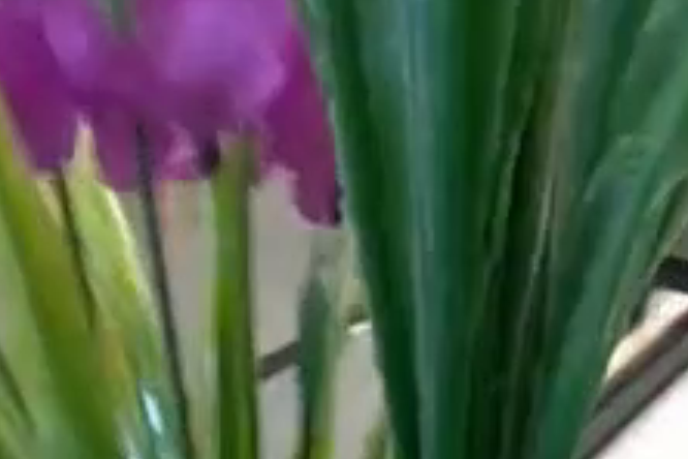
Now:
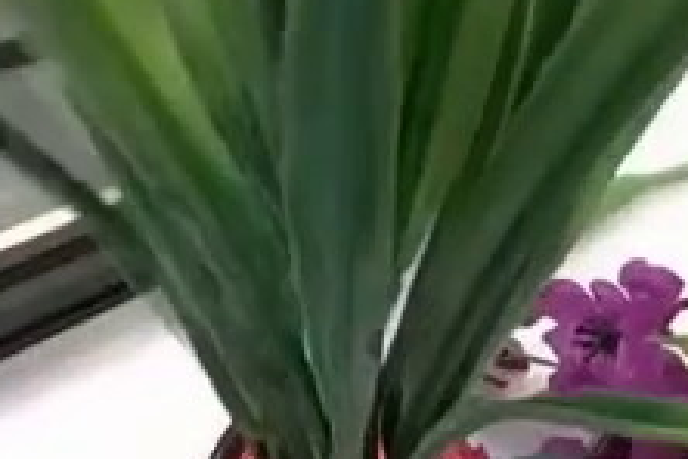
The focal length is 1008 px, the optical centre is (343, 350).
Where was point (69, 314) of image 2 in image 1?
out of view
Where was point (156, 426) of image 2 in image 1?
out of view
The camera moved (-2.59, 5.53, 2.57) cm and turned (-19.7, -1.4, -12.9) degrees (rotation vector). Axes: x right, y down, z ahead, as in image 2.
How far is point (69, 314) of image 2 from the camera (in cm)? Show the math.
Same point in image 1: out of view, so can't triangulate
Depth by eye ≈ 27.7 cm
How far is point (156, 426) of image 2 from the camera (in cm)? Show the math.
Same point in image 1: out of view, so can't triangulate
Depth by eye ≈ 26.1 cm
